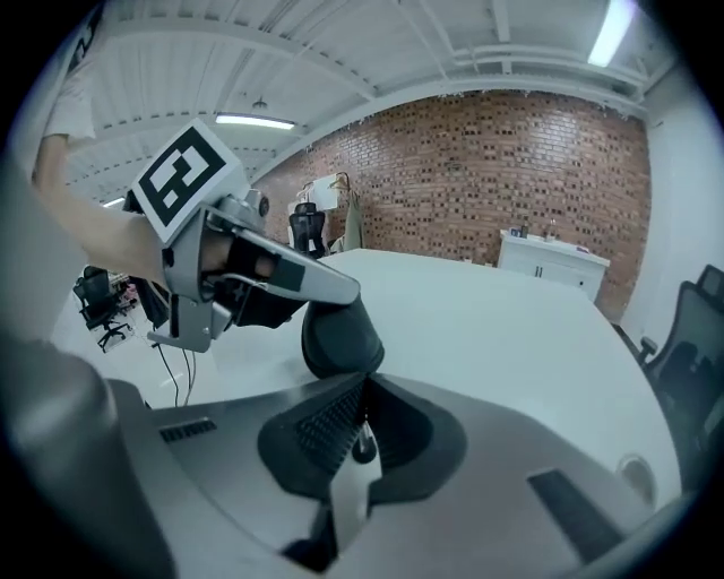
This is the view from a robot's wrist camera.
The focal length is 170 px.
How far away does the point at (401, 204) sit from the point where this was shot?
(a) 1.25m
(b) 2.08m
(b) 2.08m
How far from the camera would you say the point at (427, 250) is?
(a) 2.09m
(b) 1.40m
(a) 2.09m
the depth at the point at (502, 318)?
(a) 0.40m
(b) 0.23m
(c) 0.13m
(b) 0.23m
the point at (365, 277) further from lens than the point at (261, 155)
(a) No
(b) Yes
(a) No
